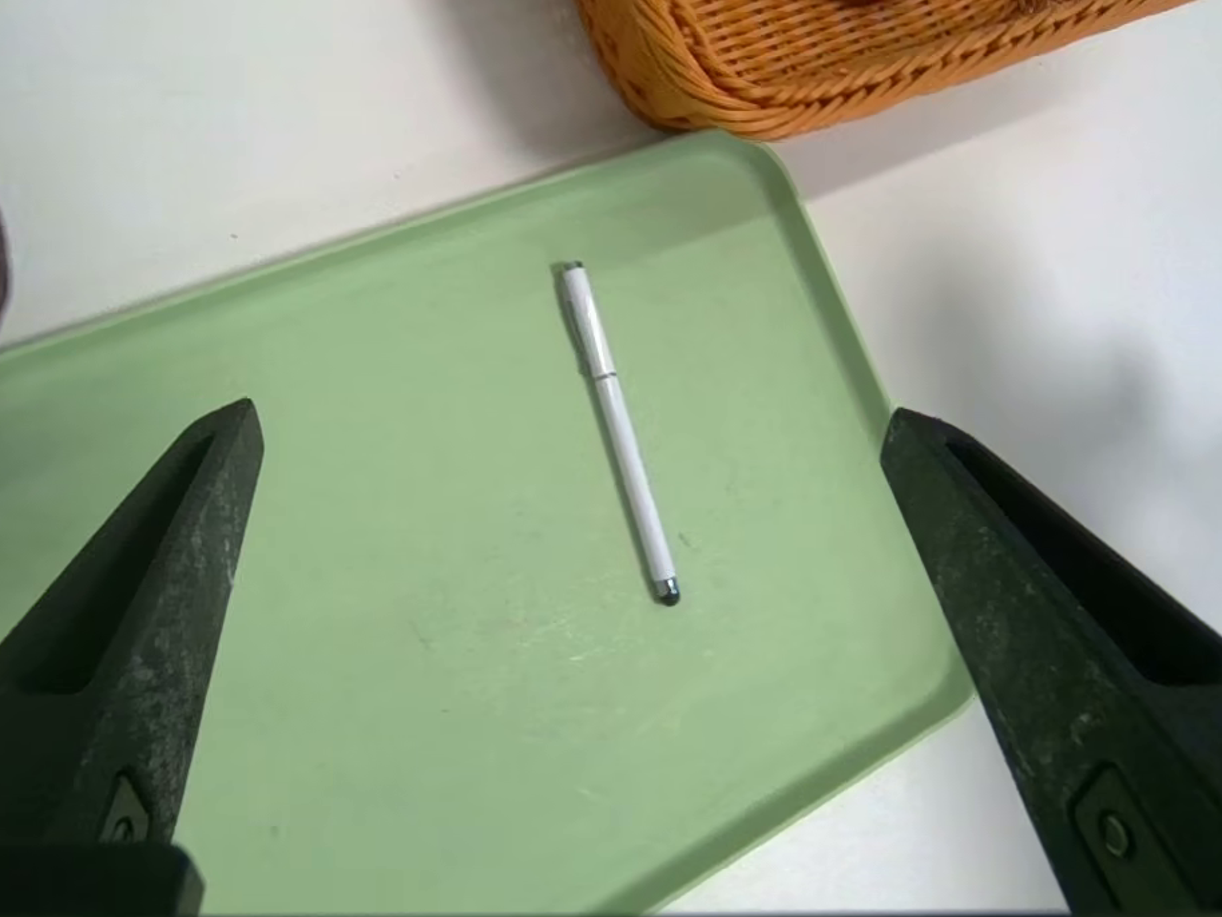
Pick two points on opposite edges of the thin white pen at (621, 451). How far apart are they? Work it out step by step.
True span ~ 13.9 cm
Opposite edges: (566, 263), (667, 604)
Span in the image = sqrt((667 - 566)**2 + (604 - 263)**2) = 356 px
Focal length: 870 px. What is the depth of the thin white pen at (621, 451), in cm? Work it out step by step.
Distance = focal length * true span / span in the image = 870 * 13.9 / 356 = 34.0 cm
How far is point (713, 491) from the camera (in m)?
0.351
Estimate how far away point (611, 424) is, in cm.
33.7
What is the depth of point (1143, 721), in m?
0.072
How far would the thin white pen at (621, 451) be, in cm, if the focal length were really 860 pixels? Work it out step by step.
Distance = focal length * true span / span in the image = 860 * 13.9 / 356 = 33.6 cm
